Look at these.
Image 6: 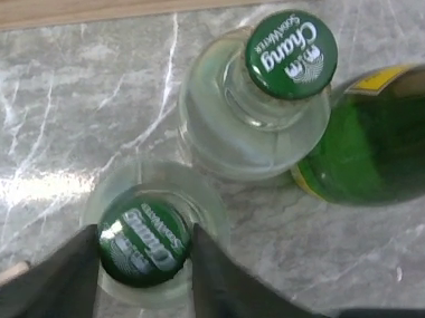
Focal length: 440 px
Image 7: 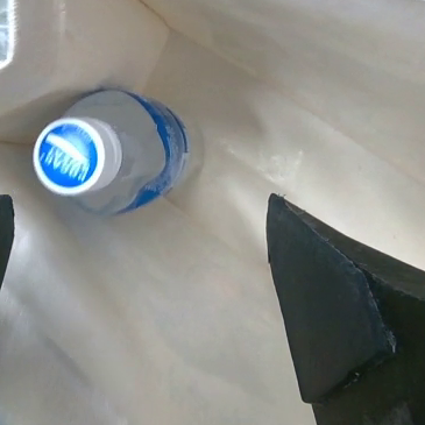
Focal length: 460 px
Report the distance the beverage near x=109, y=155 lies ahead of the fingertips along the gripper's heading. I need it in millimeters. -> Approximately 32 mm.
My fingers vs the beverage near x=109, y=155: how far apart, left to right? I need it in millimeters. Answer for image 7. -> Left: 12 mm.
